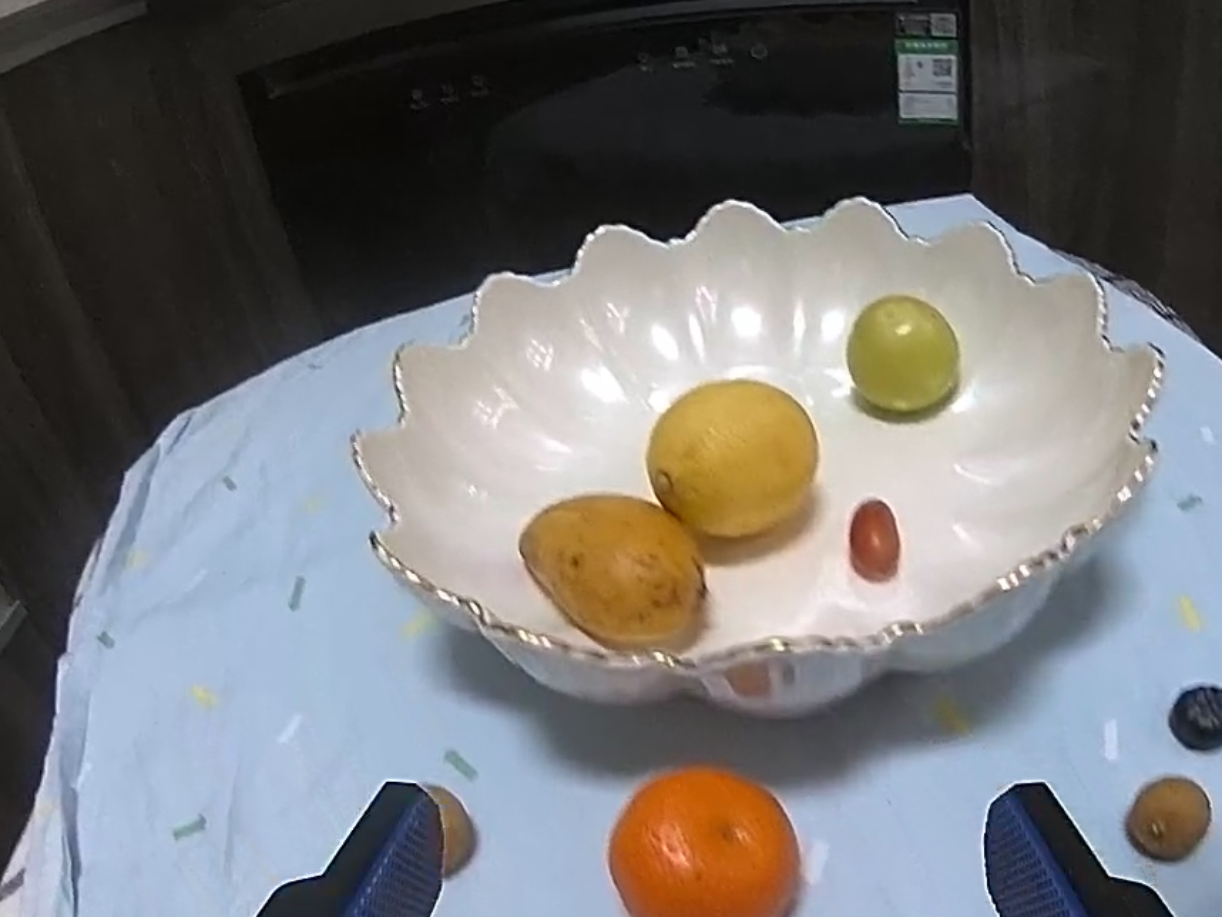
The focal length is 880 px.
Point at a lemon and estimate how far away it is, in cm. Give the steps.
Position in the image: (735, 449)
Opposite edges: (647, 459), (816, 459)
Apparent size = 816 - 647 = 169 px
Real size ≈ 5.7 cm
Distance from the camera = focal length · real size / apparent size = 880 · 5.7 / 169 = 29.7 cm
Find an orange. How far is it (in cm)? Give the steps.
Position in the image: (704, 859)
Opposite edges: (624, 903), (788, 820)
Apparent size = √((788 - 624)² + (903 - 820)²) = 184 px
Real size ≈ 4.4 cm
Distance from the camera = focal length · real size / apparent size = 880 · 4.4 / 184 = 21.0 cm
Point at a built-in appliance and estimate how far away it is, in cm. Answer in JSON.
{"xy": [450, 114], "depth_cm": 60.2}
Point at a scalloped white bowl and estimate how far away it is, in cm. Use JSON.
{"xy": [537, 410], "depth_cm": 36.1}
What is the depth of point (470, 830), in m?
0.24
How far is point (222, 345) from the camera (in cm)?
68.0
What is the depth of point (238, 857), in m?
0.24
